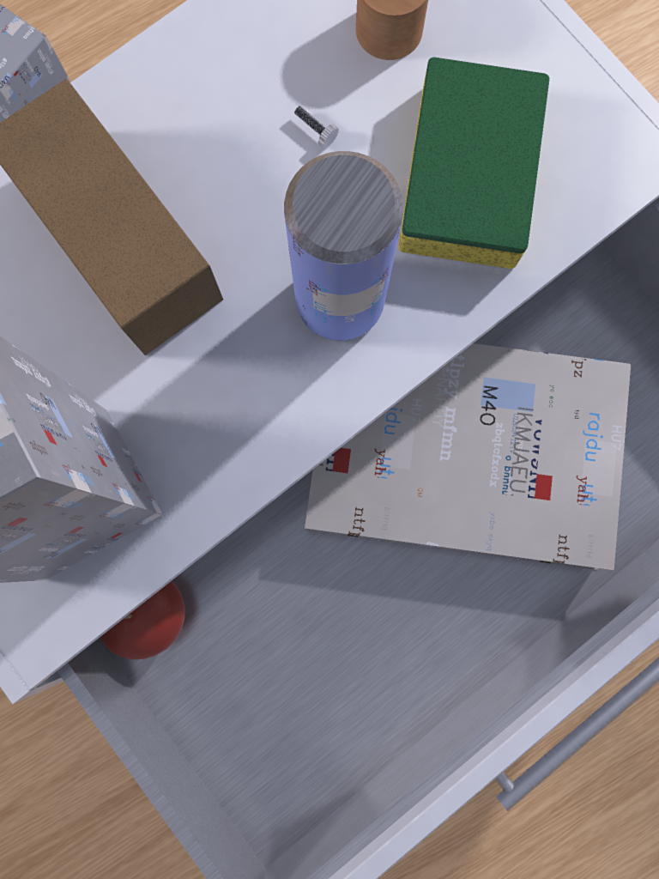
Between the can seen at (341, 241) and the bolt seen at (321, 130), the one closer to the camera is the can.
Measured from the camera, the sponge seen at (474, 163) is 47.4 centimeters away.
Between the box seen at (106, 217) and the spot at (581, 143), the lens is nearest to the box seen at (106, 217).
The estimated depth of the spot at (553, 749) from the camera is 51.7 centimeters.
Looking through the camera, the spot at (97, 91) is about 51.5 centimeters away.
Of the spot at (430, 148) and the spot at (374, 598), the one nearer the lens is the spot at (430, 148).
